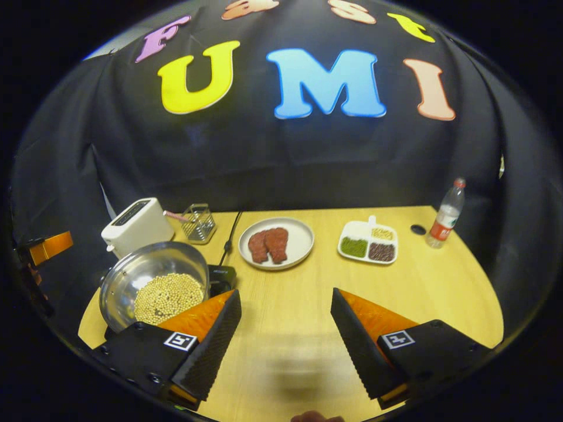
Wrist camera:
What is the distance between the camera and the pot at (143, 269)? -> about 30.5 centimetres
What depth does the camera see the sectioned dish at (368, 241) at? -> about 45.8 centimetres
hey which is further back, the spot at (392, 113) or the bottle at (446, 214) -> the spot at (392, 113)
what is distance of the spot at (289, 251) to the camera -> about 48.4 centimetres
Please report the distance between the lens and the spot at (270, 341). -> about 26.6 centimetres
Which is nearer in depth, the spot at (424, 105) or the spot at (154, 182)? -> the spot at (424, 105)
